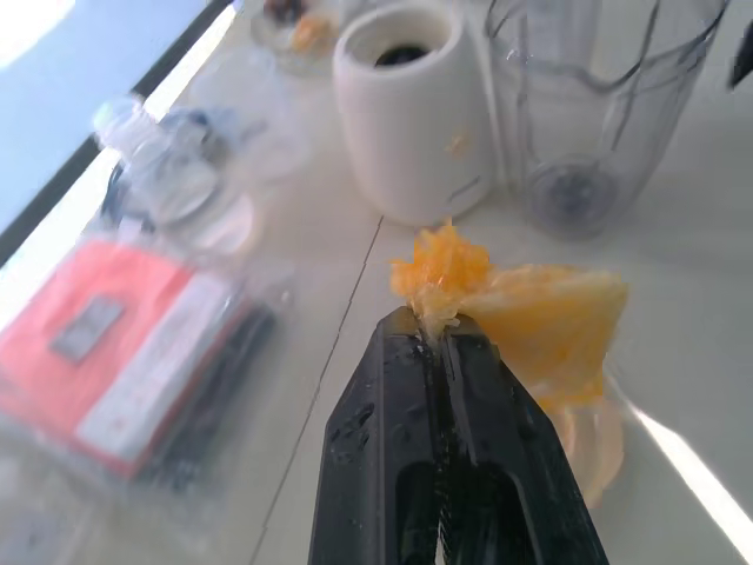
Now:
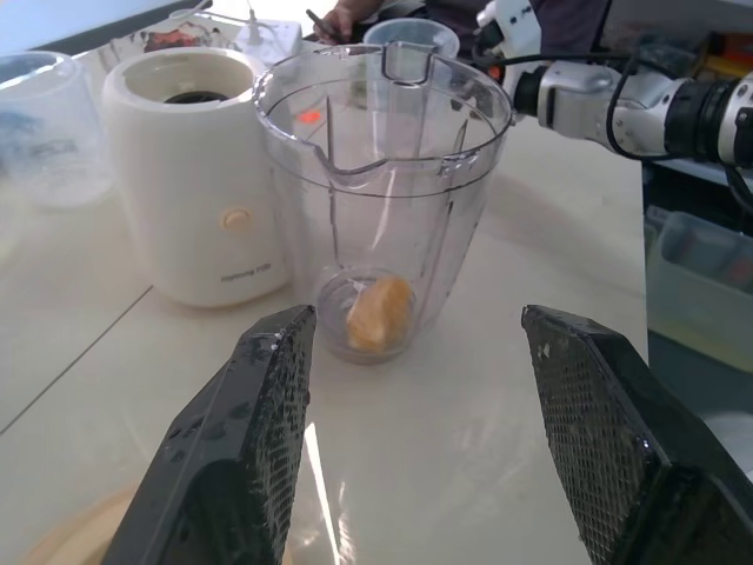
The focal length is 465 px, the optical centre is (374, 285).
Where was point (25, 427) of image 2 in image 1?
[349, 339]
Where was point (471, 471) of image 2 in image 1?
[706, 300]
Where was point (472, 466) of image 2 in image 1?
[706, 297]
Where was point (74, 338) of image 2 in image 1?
[345, 272]
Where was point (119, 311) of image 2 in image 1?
[366, 244]
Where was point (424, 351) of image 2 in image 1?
[631, 215]
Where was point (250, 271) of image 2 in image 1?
[467, 185]
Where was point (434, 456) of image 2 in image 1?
[670, 295]
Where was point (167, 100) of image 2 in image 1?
[377, 62]
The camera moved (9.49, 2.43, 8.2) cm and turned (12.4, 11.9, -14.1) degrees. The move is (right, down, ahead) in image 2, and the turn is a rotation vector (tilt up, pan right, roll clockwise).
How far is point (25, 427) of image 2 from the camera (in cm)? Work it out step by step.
Same point in image 1: (349, 339)
Lens distortion: small
Corrected for the turn = (349, 339) rotated by (-12.4, -11.9, 14.1) degrees = (220, 428)
Shift in x = 220 - 25 = 195 px
Pixels from centre = 220 - 374 = -154 px
Depth = (focal length * move right - pixels from centre * move ahead) / shift = (465 * 9.49 - (-154) * 8.2) / 195 = (4412.85 - (-1262.8)) / 195 = 5675.65 / 195 = 29.1 cm
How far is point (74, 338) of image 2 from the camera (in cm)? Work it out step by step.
Same point in image 1: (345, 272)
Lens distortion: small
Corrected for the turn = (345, 272) rotated by (-12.4, -11.9, 14.1) degrees = (236, 355)
Shift in x = 236 - 74 = 162 px
Pixels from centre = 236 - 374 = -138 px
Depth = (focal length * move right - pixels from centre * move ahead) / shift = (465 * 9.49 - (-138) * 8.2) / 162 = (4412.85 - (-1131.6)) / 162 = 5544.45 / 162 = 34.2 cm
